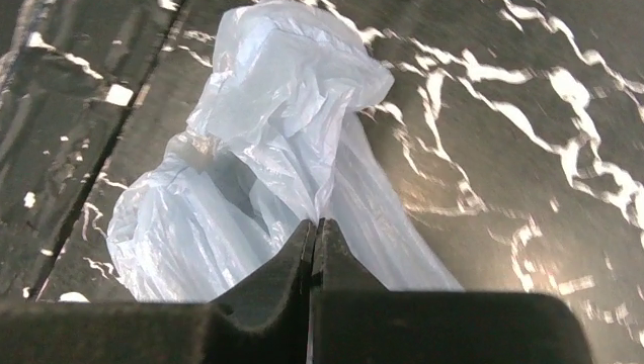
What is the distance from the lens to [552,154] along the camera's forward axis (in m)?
0.208

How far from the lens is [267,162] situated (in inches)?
6.71

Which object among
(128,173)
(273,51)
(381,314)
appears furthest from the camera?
(128,173)

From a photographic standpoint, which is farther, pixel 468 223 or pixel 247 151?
pixel 468 223

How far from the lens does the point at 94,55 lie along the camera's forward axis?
0.229 m

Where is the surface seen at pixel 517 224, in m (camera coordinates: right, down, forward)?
(0.097, 0.021, 0.212)

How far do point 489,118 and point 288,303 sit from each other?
0.168 m

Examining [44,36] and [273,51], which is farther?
[44,36]

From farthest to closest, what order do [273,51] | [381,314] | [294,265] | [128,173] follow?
[128,173] > [273,51] > [294,265] > [381,314]

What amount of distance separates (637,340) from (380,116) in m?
0.169

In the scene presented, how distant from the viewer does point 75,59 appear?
23.0 cm

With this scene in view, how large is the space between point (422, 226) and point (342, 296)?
18.9cm

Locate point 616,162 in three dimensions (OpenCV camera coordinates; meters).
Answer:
(0.143, -0.010, 0.206)

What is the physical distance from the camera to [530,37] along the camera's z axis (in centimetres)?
20.6

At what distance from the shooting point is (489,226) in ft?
0.702

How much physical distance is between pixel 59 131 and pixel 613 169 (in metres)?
0.281

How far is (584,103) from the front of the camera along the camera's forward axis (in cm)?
20.5

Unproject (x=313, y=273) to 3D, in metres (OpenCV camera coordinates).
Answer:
(-0.002, 0.020, 0.098)

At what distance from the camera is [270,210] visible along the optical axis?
0.170 meters

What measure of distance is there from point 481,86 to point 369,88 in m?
0.066

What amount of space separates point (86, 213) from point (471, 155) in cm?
20.0

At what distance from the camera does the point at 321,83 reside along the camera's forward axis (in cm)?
17.2

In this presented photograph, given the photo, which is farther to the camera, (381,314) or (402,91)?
(402,91)
